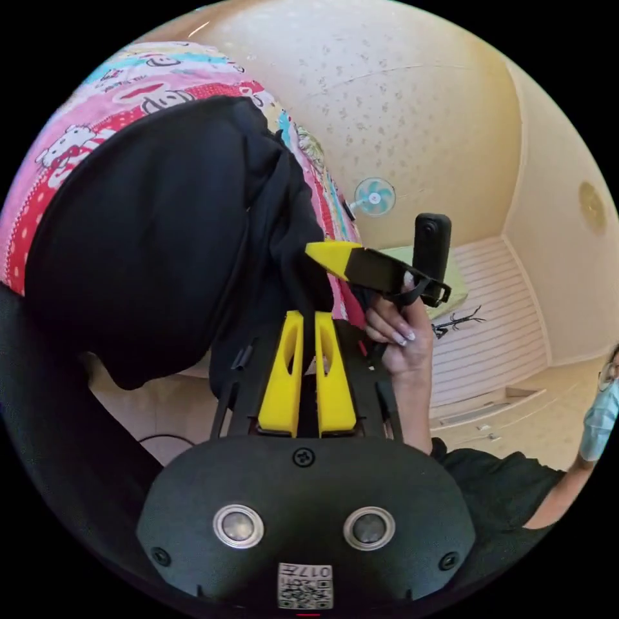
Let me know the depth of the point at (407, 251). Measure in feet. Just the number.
7.7
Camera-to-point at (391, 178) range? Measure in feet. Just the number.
4.8
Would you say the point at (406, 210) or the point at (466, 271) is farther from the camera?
point at (466, 271)
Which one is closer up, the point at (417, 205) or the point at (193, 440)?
point at (193, 440)
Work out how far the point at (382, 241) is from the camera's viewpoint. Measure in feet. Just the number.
7.7
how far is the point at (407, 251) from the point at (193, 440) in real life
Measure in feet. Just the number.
9.8
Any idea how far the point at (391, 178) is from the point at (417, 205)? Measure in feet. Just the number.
1.8
